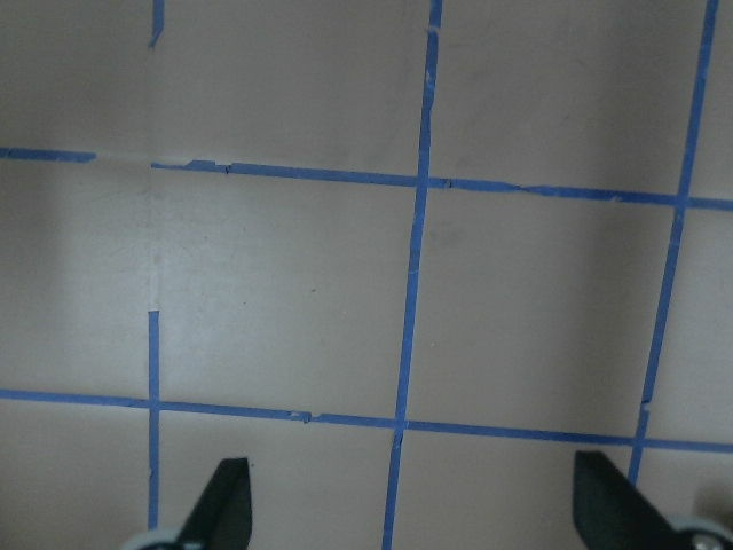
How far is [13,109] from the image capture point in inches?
19.20

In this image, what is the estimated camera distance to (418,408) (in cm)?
52.9

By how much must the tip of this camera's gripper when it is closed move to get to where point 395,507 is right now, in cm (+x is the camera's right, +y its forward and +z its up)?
(1.6, 38.8, -18.1)

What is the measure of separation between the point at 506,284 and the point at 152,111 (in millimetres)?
364

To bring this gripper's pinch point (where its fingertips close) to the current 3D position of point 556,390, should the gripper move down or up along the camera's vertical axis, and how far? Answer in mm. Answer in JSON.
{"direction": "down", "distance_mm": 55}

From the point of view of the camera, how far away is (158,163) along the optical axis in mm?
493

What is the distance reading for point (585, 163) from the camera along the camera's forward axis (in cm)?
48.4

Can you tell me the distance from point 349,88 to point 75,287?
1.063ft

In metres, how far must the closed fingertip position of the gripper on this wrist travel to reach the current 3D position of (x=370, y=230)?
0.354

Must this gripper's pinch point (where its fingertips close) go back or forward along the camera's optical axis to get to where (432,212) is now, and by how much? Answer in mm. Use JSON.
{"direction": "forward", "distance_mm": 335}

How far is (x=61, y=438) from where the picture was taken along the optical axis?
0.543 metres

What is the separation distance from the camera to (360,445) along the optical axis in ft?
1.762

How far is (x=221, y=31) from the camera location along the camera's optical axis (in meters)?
0.472

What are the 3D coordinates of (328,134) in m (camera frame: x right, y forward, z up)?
(-0.037, 0.485, 0.128)

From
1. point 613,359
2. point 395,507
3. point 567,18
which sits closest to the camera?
point 567,18

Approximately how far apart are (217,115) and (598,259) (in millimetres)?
377

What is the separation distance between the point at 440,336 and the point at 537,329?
3.67 inches

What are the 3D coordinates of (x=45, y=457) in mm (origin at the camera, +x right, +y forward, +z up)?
(-334, 548, -189)

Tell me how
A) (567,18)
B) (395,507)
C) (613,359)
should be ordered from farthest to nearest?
(395,507)
(613,359)
(567,18)

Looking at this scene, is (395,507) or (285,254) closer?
(285,254)

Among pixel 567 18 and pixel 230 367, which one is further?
pixel 230 367

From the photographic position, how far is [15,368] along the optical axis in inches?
20.92

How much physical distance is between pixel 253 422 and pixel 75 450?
0.189 meters

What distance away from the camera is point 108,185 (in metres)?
0.498

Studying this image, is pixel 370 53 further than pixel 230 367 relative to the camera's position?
No

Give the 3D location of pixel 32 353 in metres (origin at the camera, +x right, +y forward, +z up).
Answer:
(-0.335, 0.528, -0.078)

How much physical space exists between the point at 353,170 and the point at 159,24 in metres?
0.214
